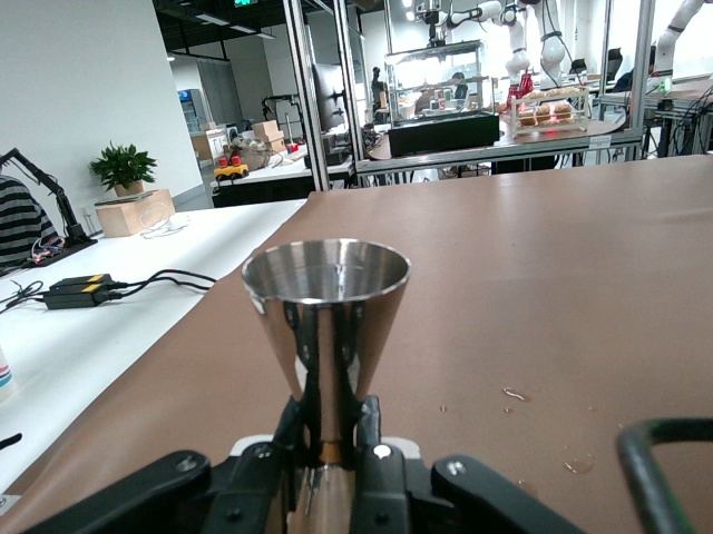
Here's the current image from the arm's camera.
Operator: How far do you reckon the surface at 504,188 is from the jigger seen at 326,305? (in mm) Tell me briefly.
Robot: They're about 1149 mm apart.
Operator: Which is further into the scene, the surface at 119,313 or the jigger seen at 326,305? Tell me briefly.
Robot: I think the surface at 119,313.
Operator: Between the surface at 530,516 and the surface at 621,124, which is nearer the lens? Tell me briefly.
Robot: I'd say the surface at 530,516.
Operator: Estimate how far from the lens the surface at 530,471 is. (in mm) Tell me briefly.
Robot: About 327 mm.
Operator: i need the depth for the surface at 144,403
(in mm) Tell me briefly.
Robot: About 474 mm.
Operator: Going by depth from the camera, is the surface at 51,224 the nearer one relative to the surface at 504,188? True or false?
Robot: false
